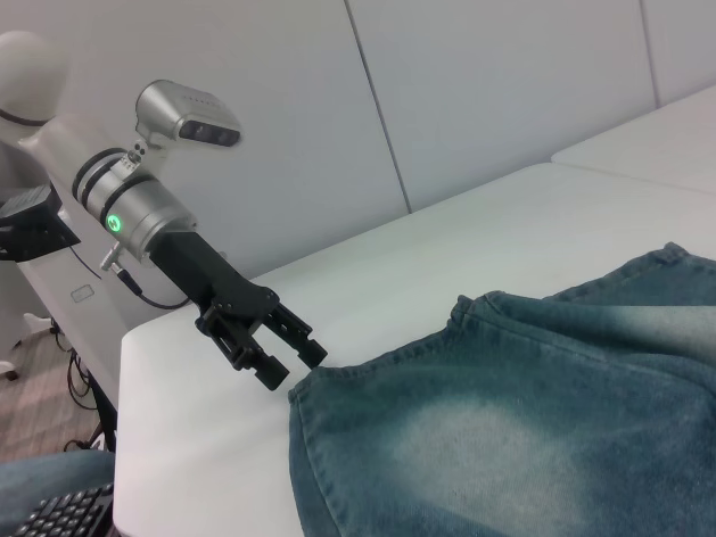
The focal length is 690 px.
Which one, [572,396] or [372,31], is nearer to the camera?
[572,396]

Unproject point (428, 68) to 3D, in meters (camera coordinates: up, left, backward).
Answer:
(0.251, -0.089, -0.869)

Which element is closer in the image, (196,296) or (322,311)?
(196,296)

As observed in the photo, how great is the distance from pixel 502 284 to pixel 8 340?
3.072 m

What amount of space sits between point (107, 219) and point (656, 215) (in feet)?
1.603

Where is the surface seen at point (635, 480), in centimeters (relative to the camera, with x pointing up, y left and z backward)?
(-10.6, -13.8, -34.5)

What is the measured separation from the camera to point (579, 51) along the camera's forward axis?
0.919 meters

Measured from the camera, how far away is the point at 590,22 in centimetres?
90.9

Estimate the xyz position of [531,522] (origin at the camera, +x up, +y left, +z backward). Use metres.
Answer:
(-0.127, -0.087, -0.347)

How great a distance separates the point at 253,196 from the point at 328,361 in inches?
13.03

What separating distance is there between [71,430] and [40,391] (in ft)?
1.633

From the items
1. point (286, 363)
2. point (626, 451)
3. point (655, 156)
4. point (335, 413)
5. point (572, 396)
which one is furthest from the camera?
point (655, 156)

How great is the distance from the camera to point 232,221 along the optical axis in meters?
0.864

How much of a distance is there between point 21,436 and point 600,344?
2306mm

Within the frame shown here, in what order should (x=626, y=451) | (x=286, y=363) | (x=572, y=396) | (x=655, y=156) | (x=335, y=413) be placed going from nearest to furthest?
(x=626, y=451)
(x=572, y=396)
(x=335, y=413)
(x=286, y=363)
(x=655, y=156)

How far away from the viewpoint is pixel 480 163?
0.932 metres

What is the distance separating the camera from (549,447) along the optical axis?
1.288 feet

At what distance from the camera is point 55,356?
9.607ft

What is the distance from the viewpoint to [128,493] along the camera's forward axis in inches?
20.11

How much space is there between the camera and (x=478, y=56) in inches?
34.72

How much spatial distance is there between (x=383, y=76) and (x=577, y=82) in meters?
0.276

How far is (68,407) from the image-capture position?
7.874 feet

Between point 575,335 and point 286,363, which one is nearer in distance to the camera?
point 575,335
